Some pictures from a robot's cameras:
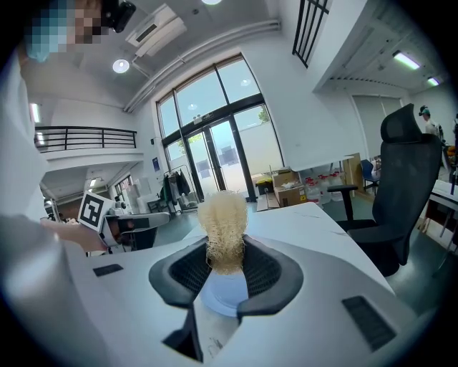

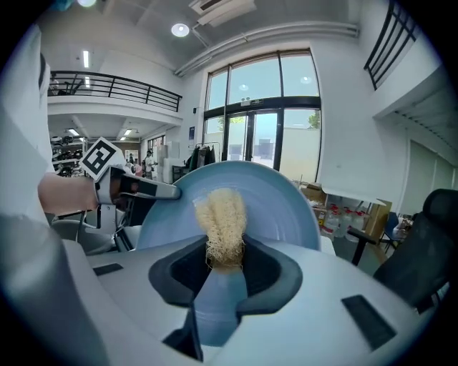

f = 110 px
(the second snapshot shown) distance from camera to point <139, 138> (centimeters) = 538
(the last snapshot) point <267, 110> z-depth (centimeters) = 241
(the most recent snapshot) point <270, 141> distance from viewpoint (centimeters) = 251
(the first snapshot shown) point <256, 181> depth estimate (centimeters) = 274
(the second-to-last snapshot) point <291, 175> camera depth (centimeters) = 192
